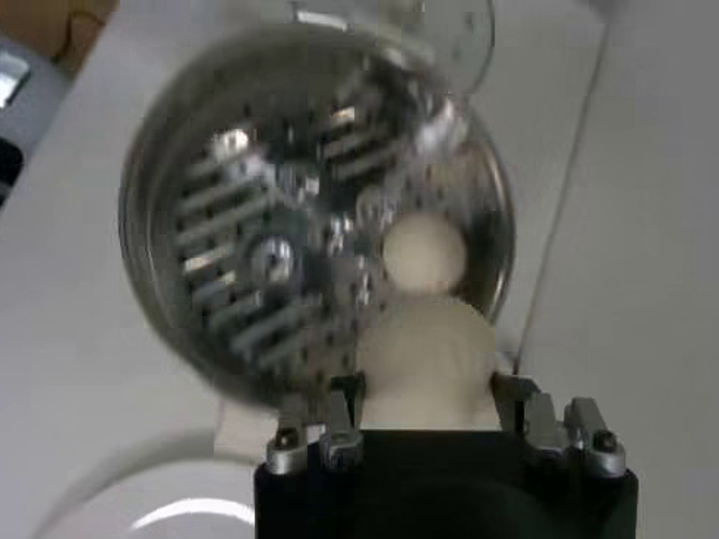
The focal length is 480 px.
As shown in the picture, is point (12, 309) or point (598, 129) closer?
point (12, 309)

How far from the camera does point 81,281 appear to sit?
522 mm

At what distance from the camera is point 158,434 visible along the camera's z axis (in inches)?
20.40

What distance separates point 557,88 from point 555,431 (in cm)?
68.1

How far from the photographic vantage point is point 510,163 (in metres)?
0.663

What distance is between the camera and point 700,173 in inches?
18.07

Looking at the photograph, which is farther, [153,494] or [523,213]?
[523,213]

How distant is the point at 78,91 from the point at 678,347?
2.175 feet

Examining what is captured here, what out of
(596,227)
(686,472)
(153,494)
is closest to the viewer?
(686,472)

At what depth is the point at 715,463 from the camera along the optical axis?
1.103ft

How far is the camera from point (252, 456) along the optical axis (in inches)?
21.10

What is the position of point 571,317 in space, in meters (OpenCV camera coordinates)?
(0.261, 0.059, 0.564)

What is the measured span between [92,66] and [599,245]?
2.033 feet

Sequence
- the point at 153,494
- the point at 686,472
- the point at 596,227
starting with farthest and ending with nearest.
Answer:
the point at 596,227, the point at 153,494, the point at 686,472

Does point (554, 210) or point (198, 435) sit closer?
point (198, 435)

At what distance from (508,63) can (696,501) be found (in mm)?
591

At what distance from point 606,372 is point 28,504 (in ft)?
1.917

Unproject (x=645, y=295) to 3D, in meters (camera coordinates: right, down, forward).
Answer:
(0.297, 0.027, 0.469)

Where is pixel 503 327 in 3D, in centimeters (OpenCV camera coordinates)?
(19.4, 7.8, 62.9)

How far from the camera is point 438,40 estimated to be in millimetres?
656

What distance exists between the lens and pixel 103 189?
21.25 inches

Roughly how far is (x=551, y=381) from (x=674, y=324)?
17.1 centimetres

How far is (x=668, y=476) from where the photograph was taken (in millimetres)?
368
